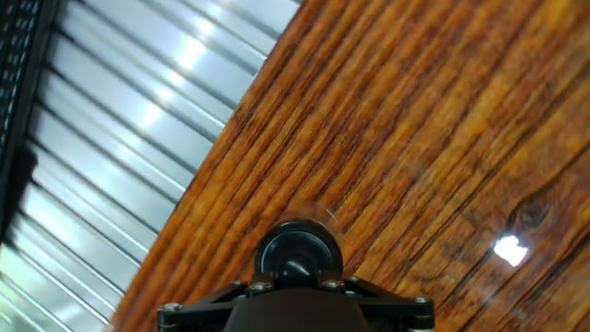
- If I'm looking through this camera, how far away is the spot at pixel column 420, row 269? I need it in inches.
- Roughly 15.4 in.
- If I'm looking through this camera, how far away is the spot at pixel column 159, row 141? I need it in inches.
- Roughly 17.4 in.
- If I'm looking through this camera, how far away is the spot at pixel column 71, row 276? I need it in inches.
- Roughly 18.7 in.
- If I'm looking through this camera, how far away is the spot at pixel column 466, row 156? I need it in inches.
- Roughly 14.8 in.
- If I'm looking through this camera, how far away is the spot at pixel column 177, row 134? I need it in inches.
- Roughly 17.2 in.
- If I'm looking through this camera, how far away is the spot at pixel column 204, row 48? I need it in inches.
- Roughly 16.7 in.
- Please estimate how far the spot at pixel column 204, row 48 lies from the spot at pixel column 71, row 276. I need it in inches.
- Roughly 11.7 in.
